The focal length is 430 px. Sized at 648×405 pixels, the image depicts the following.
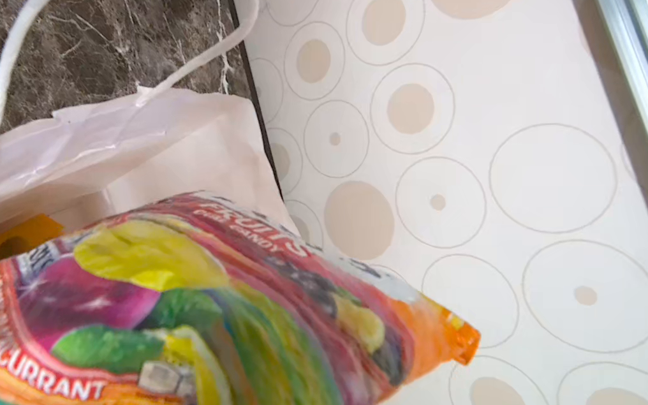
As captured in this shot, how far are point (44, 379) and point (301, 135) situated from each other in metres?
0.595

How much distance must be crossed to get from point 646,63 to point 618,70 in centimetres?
3.1

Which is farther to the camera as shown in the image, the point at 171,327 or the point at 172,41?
the point at 172,41

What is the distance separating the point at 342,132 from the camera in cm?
62.7

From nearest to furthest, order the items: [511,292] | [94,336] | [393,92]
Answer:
[94,336] → [511,292] → [393,92]

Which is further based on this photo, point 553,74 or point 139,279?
point 553,74

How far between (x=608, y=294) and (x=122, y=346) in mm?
511

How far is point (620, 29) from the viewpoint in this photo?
0.429 m

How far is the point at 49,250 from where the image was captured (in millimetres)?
108

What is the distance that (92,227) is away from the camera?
0.379 feet

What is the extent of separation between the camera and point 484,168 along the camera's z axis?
538 mm

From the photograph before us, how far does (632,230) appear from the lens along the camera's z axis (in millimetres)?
479

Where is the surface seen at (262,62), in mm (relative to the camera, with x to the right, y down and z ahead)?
(-102, -212, 683)

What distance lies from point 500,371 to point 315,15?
0.480 meters

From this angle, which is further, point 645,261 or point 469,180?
point 469,180

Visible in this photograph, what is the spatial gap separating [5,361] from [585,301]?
53.2 centimetres

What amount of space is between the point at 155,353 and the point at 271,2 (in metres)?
0.656

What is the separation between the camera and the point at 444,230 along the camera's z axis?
573 millimetres

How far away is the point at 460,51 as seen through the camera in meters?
0.531

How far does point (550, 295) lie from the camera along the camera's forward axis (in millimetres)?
524

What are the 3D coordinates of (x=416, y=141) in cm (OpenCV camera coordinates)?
(10.7, -7.2, 57.5)

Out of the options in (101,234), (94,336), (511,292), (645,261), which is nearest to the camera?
(94,336)

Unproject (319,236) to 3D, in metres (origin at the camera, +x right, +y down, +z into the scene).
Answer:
(-0.013, 0.048, 0.674)
